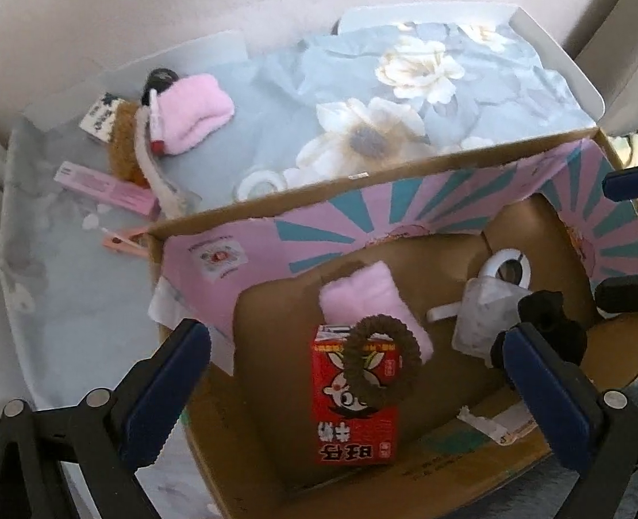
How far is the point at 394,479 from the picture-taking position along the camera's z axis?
18.2cm

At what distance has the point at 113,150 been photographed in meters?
0.284

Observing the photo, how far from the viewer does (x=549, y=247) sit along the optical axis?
28.9cm

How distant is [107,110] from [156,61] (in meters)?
0.073

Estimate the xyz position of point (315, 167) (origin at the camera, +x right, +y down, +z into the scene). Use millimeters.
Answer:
(-4, -81, 308)

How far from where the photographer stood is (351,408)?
19.3 centimetres

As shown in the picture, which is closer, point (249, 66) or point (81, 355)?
point (81, 355)

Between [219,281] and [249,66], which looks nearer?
[219,281]

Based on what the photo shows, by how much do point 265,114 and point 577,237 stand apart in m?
0.333

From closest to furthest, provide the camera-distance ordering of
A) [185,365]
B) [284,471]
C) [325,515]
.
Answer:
[185,365] < [325,515] < [284,471]

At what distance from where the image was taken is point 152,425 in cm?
7.5

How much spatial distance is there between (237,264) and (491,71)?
0.401 m

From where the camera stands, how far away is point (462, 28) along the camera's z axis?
394 millimetres

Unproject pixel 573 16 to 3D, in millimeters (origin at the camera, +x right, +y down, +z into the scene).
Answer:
(453, -446, 403)

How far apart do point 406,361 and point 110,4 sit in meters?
0.367

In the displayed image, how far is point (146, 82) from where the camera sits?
0.303 meters

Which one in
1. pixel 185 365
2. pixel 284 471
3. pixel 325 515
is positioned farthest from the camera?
pixel 284 471

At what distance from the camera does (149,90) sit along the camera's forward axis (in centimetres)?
30.1

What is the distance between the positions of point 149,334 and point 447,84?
1.314 feet

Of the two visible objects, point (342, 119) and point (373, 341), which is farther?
point (342, 119)

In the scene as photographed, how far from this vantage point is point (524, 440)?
15.1 centimetres

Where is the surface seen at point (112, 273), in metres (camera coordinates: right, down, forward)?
(-0.175, 0.013, 0.263)

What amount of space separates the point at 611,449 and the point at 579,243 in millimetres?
306
